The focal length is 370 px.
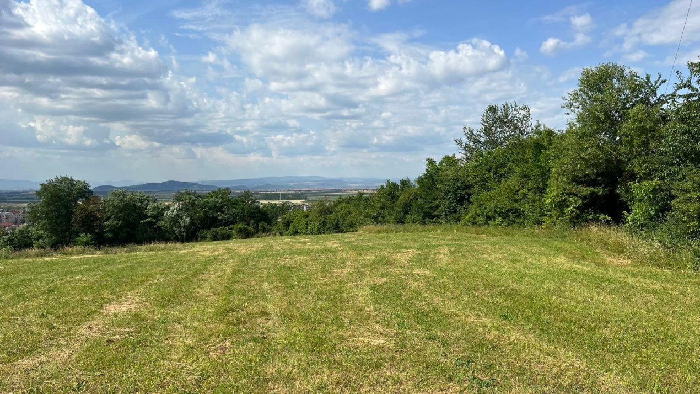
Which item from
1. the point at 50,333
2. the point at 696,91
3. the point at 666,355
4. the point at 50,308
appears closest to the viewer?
the point at 666,355

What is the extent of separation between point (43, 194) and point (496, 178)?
133ft

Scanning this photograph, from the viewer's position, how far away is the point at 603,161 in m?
16.8

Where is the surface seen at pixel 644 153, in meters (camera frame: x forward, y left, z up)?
(15.49, -12.47, 1.86)

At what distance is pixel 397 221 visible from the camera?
32.9 metres

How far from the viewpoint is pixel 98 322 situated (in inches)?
247

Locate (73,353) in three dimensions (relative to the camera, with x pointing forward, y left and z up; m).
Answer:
(5.04, 3.82, -2.16)

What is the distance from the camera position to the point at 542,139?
23.4m

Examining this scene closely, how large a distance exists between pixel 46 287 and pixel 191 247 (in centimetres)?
1021

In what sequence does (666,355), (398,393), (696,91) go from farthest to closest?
1. (696,91)
2. (666,355)
3. (398,393)

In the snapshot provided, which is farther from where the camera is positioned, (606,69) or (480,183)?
(480,183)

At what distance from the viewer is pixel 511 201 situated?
77.2ft

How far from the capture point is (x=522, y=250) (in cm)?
1312

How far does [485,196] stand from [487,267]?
15.9 metres

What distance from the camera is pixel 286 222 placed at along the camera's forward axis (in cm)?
4875

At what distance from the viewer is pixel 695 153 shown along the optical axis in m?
10.7

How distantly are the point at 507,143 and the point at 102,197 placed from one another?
141 ft

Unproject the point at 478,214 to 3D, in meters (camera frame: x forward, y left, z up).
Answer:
(25.69, -9.01, -1.22)

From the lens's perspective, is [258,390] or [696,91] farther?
[696,91]

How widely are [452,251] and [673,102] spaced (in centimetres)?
1170

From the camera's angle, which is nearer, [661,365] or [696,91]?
[661,365]

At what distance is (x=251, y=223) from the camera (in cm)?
4303

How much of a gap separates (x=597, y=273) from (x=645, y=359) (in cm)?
539
